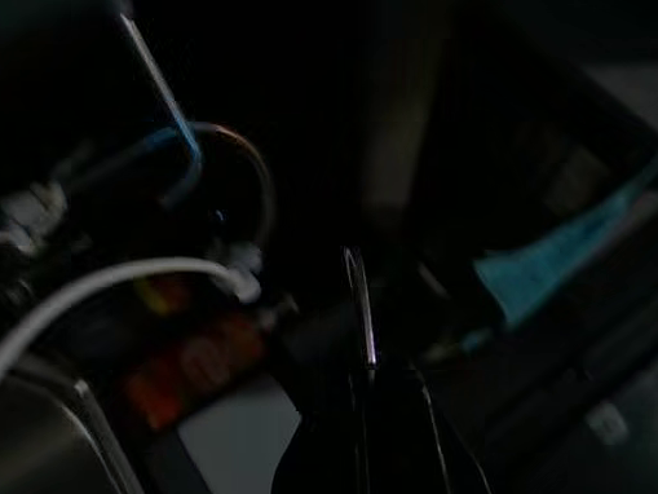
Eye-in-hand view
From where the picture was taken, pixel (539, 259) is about 38.6 centimeters away.
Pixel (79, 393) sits 56.3 centimeters from the camera.
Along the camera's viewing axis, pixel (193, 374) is 65.9 centimeters out.
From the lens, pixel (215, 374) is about 67.2 centimeters away.
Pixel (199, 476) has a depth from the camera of 71.9 centimeters.
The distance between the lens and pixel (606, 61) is 40.0 centimeters.
